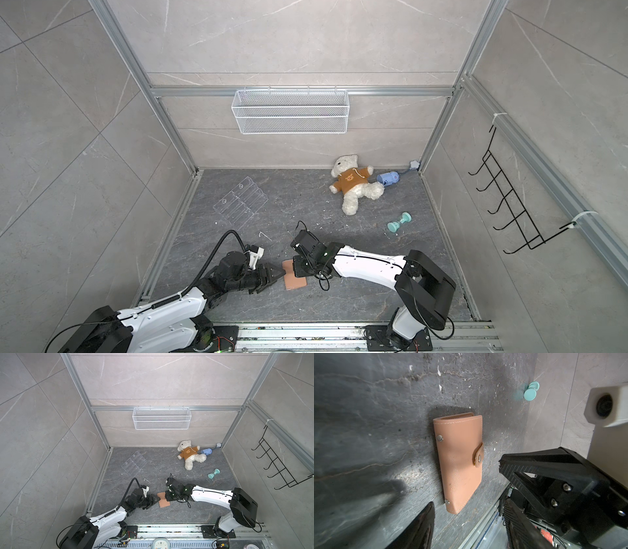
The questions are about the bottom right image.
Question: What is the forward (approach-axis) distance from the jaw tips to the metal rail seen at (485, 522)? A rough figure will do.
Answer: ~11 cm.

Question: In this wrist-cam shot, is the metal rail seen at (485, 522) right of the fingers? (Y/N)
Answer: Y.

